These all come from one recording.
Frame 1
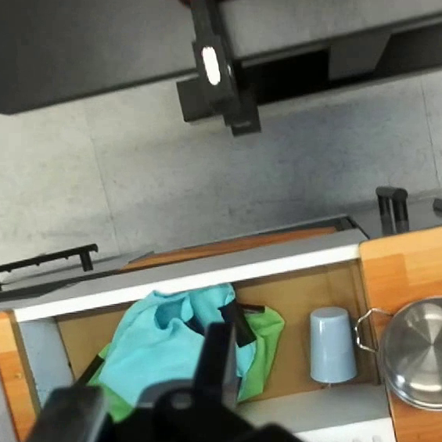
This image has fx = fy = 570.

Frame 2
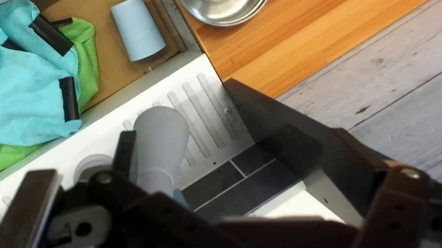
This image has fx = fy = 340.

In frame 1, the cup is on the right.
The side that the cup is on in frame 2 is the left.
